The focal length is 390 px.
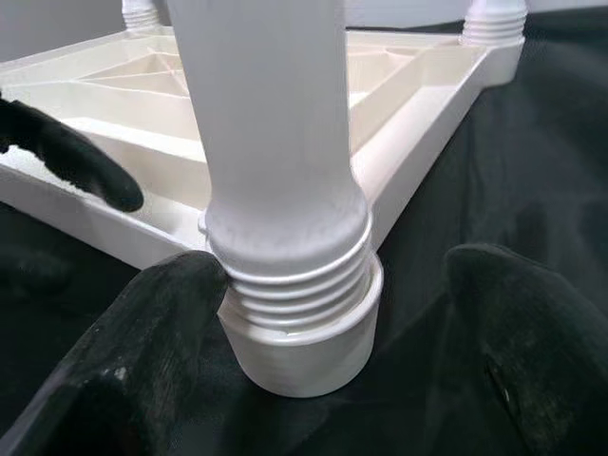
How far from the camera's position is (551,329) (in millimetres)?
63

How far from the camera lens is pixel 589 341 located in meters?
0.059

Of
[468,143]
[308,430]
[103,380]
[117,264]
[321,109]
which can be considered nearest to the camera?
[103,380]

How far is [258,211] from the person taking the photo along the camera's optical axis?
8.5cm

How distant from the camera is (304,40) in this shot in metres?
0.068

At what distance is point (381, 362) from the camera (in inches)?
4.99

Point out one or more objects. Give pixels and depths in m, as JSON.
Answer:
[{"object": "socket", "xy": [305, 351], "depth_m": 0.103}]

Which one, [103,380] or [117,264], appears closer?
[103,380]

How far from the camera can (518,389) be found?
70mm

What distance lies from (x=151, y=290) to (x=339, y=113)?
5.0 centimetres

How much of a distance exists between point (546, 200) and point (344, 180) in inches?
6.11

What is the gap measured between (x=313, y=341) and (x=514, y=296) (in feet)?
0.164

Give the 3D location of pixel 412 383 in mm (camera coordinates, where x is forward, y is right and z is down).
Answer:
(119, 34, 50)

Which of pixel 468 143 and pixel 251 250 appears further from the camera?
pixel 468 143

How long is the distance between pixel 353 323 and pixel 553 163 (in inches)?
7.55

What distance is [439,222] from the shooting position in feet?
0.621

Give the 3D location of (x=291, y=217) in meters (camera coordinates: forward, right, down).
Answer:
(0.085, -0.003, -0.001)

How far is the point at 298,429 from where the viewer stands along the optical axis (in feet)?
0.371
